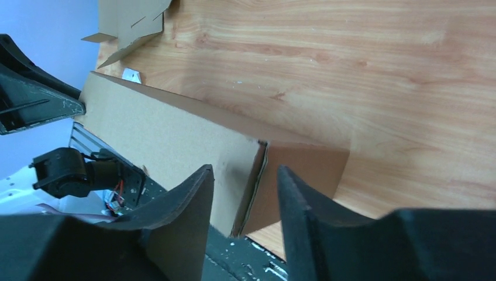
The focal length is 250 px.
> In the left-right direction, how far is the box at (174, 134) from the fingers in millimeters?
47 millimetres to the left
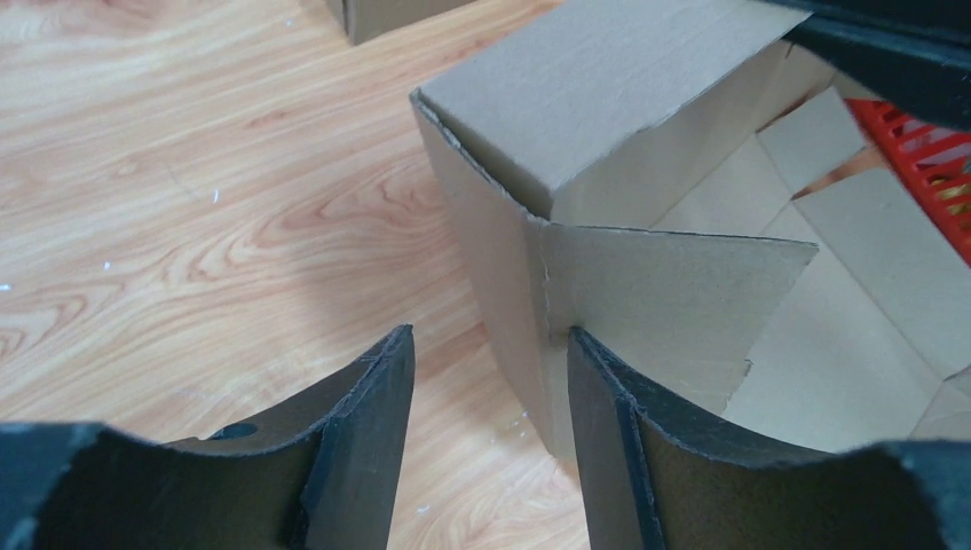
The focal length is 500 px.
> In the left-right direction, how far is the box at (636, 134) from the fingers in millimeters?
36 millimetres to the right
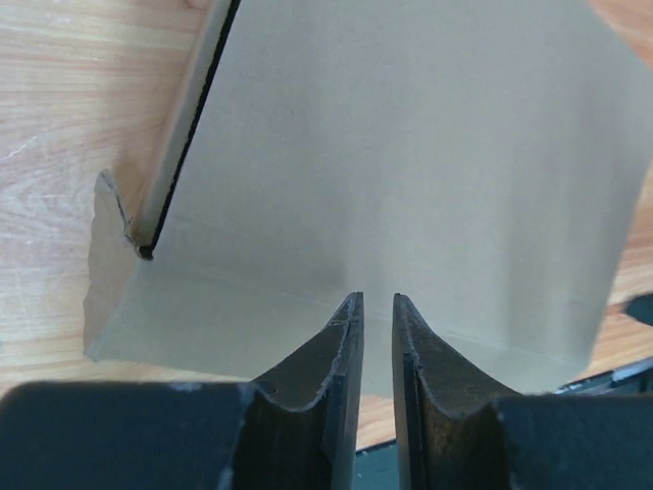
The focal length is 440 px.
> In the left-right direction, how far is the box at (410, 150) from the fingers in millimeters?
14 millimetres to the right
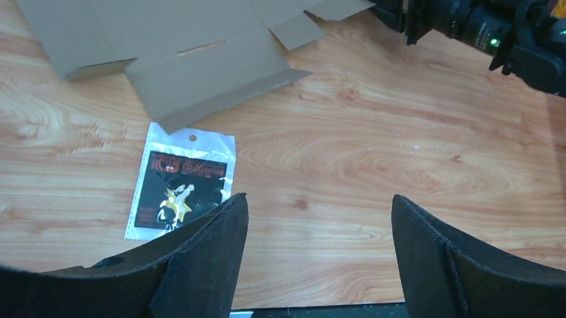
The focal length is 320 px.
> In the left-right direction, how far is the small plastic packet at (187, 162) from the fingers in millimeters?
145 millimetres to the left
